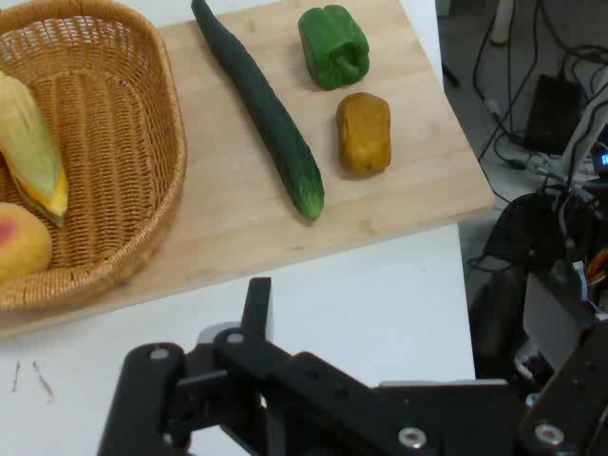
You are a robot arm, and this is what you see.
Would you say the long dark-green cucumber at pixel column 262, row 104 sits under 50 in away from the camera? Yes
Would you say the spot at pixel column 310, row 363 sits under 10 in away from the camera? Yes
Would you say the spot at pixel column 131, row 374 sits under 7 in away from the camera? Yes
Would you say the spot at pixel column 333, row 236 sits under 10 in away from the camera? No
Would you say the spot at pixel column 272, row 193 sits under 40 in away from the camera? Yes
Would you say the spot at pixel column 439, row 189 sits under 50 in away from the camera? Yes
